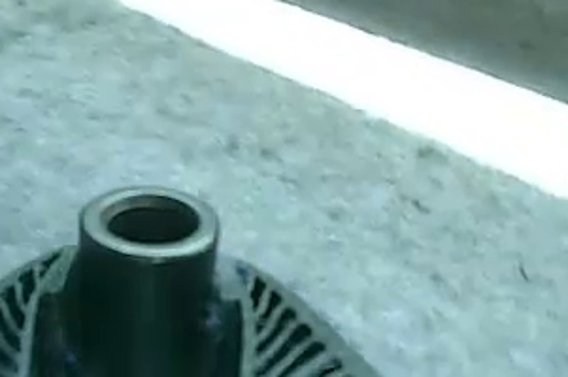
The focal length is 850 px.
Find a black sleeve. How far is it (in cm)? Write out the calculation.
Location: (144, 298)
Edges: (63, 327), (219, 327)
Apparent size = 219 - 63 = 156 px
True size ≈ 2.1 cm
Depth = focal length * true size / apparent size = 850 * 2.1 / 156 = 11.4 cm
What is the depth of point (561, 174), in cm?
33.0
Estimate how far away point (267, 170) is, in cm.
32.4
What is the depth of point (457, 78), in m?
0.380
